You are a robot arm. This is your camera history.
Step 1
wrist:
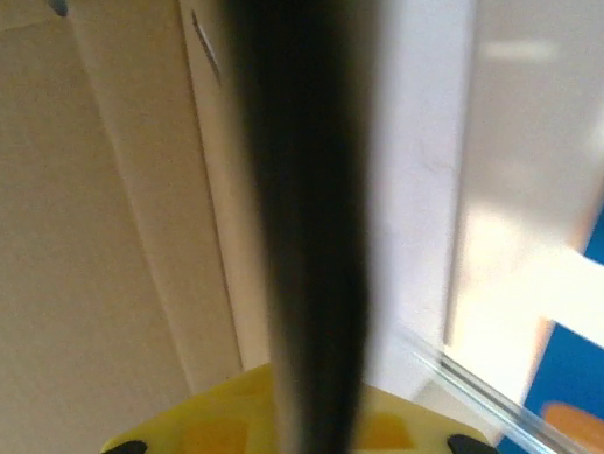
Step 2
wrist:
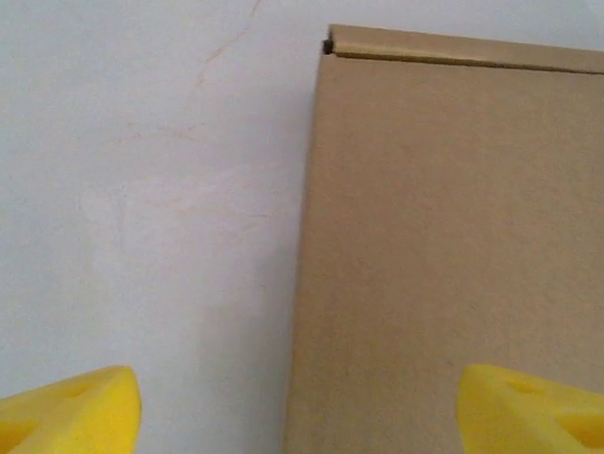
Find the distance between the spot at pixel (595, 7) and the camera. about 203 millimeters
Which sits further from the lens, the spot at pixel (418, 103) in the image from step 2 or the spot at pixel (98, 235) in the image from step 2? the spot at pixel (98, 235) in the image from step 2
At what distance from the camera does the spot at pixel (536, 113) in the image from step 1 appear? about 423 millimeters
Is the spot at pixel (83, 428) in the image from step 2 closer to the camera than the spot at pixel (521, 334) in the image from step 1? yes
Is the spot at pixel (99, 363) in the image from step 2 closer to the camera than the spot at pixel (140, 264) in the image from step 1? yes
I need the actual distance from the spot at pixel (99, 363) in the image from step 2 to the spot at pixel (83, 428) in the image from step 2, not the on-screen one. about 123 millimeters
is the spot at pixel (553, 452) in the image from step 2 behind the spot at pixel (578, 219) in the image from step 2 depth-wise no
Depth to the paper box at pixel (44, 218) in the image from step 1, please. about 202 millimeters
